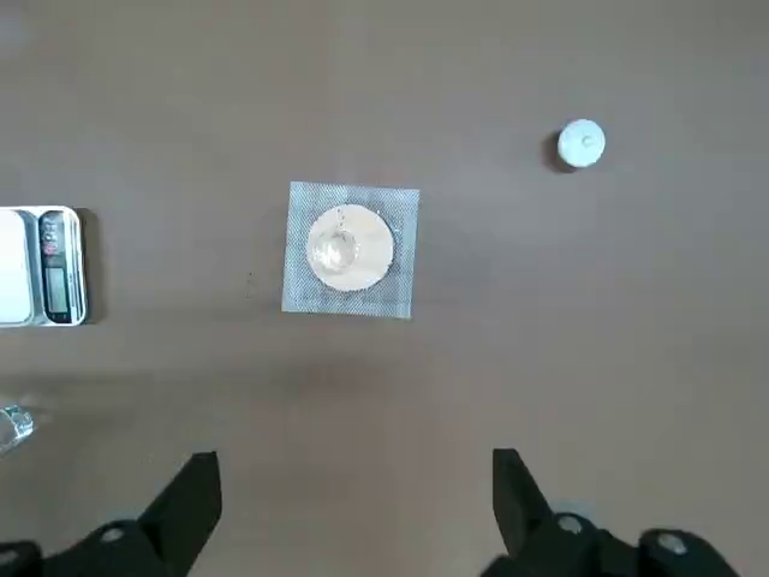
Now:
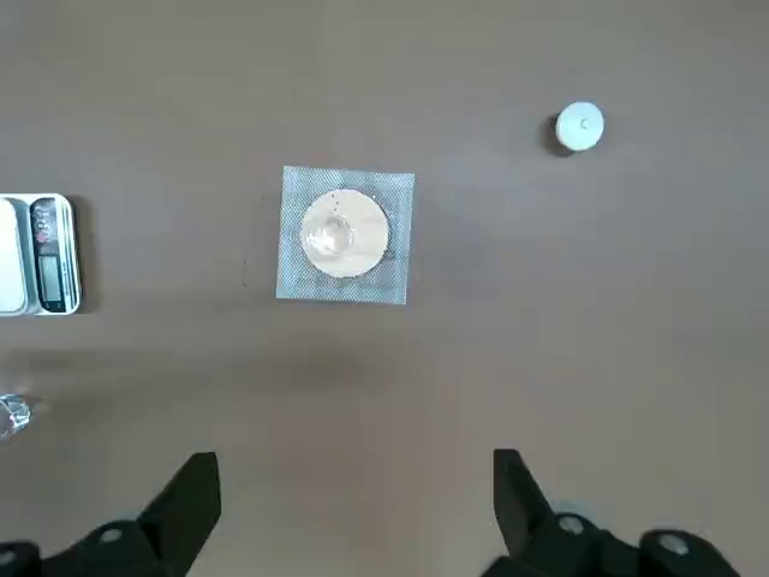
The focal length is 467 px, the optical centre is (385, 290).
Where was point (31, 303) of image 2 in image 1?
[37, 314]
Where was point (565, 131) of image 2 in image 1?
[567, 148]
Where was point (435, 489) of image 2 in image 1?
[438, 503]
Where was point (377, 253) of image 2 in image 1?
[382, 267]
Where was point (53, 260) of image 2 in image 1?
[60, 271]
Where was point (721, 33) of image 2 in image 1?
[717, 54]
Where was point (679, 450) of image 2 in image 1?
[681, 464]
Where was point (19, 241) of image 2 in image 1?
[27, 252]
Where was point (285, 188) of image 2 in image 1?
[292, 203]
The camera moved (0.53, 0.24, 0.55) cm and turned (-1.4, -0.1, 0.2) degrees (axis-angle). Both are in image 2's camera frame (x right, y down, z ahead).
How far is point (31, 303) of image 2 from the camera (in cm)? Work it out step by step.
In image 1: (37, 314)
Lens distortion: small
Without the rotation = (37, 314) rotated by (1.4, 0.1, -0.2) degrees = (39, 304)
Parallax in x = 39 - 31 = 8 px, too small to triangulate
Depth ≈ 56.6 cm
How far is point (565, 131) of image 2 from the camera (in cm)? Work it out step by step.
In image 1: (567, 148)
Lens distortion: small
Without the rotation = (567, 148) rotated by (1.4, 0.1, -0.2) degrees = (569, 135)
Parallax in x = 569 - 565 = 4 px, too small to triangulate
Depth ≈ 51.8 cm
